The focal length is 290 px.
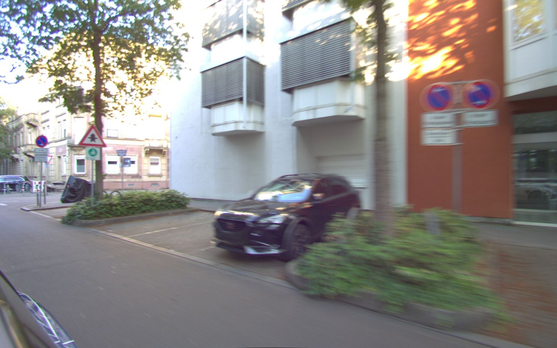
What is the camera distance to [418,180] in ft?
30.4

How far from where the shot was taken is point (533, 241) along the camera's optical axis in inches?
239

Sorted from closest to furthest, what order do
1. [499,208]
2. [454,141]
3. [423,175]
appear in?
[454,141]
[499,208]
[423,175]

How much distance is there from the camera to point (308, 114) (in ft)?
33.2

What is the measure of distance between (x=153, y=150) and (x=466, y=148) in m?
29.0

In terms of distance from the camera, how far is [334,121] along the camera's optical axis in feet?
35.5

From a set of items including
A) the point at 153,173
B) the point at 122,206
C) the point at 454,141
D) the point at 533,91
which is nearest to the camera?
the point at 454,141

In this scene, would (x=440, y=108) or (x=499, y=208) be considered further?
(x=499, y=208)

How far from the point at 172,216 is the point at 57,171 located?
91.3 ft

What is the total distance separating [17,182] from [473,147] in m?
35.6

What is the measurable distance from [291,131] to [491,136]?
21.8ft

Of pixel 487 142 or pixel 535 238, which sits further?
pixel 487 142

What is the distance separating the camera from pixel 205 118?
50.8 ft

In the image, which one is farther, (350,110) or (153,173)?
(153,173)

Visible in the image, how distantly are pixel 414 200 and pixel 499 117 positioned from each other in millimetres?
4054

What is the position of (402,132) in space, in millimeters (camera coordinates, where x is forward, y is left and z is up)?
(9336, -4137, 1279)

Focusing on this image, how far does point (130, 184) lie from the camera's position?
1170 inches

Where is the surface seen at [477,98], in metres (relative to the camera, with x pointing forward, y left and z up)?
(5.89, -4.13, 1.48)

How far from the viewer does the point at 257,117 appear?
12711 mm

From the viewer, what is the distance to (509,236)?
21.4ft

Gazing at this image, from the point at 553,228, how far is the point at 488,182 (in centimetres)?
175

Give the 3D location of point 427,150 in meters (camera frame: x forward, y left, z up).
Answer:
(9.11, -4.82, 0.70)

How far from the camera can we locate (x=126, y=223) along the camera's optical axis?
942 centimetres
